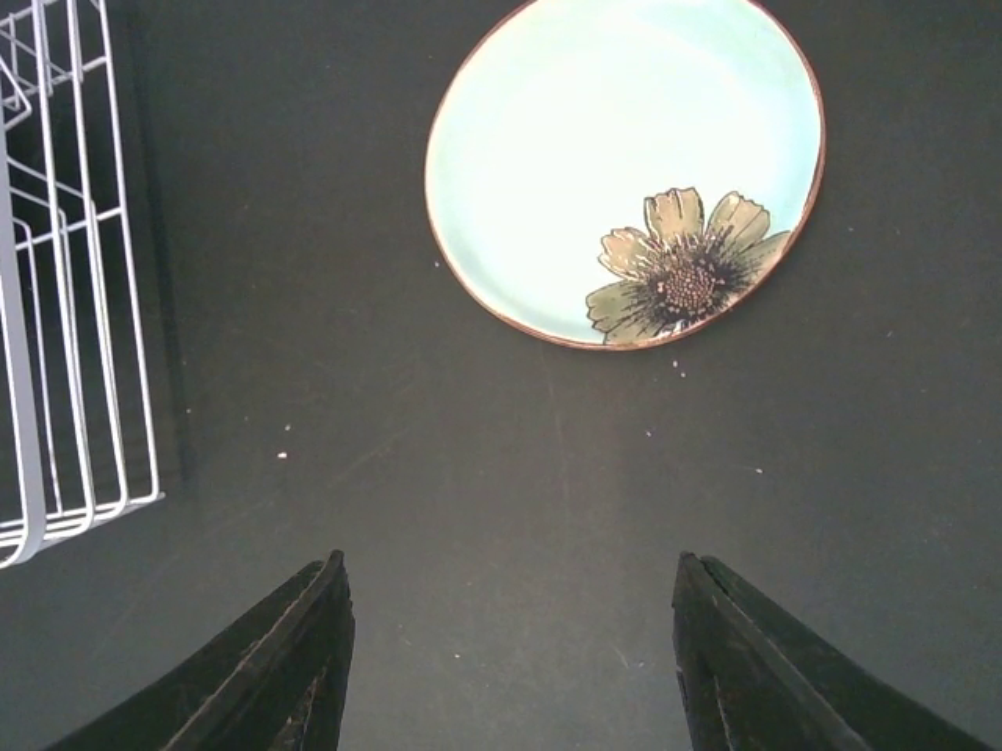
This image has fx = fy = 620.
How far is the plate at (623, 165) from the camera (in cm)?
31.4
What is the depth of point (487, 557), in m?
0.345
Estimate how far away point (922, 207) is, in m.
0.289
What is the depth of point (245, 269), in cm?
40.0
